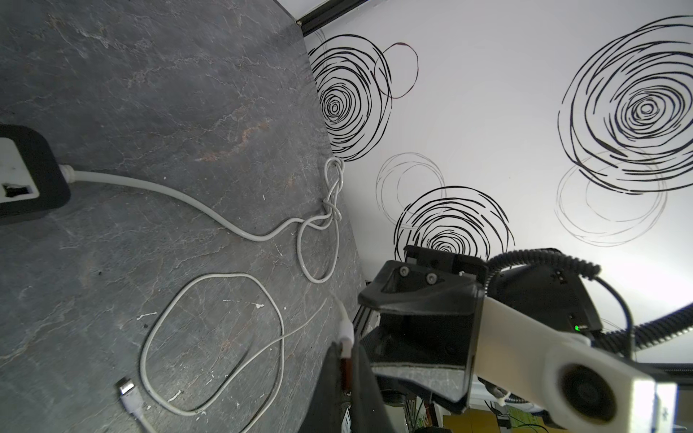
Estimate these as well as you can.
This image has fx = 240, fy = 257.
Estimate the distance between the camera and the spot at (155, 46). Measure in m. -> 0.264
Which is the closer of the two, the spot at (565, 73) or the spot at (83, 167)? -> spot at (83, 167)
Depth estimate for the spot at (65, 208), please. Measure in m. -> 0.177
